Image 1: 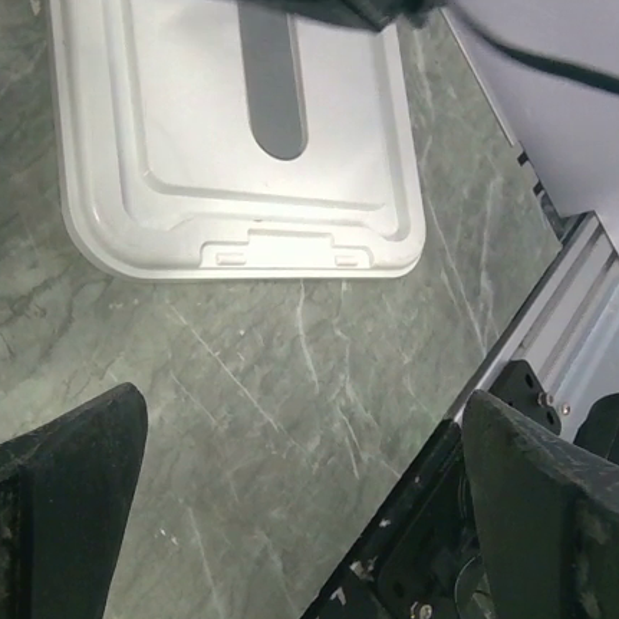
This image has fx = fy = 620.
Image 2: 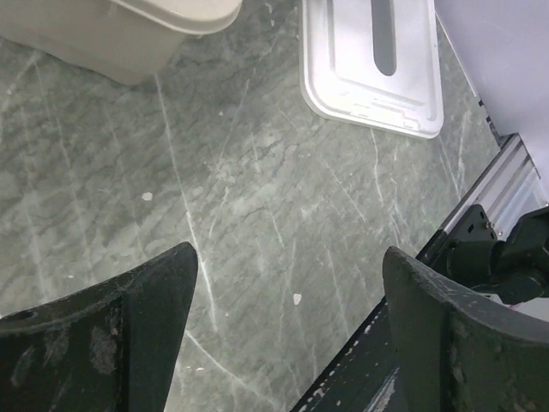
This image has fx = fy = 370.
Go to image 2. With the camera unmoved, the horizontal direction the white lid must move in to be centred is left.
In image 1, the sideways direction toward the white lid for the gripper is left.
